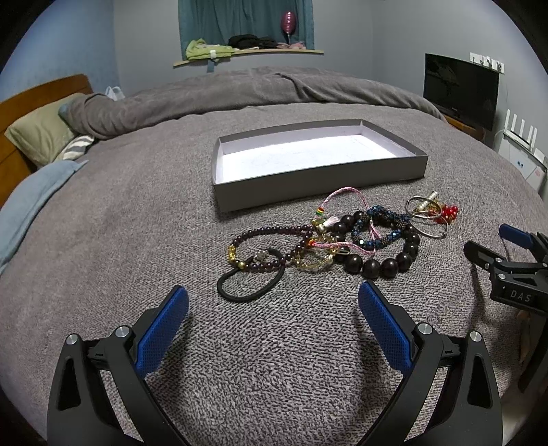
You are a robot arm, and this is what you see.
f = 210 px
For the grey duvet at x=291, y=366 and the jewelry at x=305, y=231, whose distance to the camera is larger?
jewelry
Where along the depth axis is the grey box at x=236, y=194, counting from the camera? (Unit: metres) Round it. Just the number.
0.21
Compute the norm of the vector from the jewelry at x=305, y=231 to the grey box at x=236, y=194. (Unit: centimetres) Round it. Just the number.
8
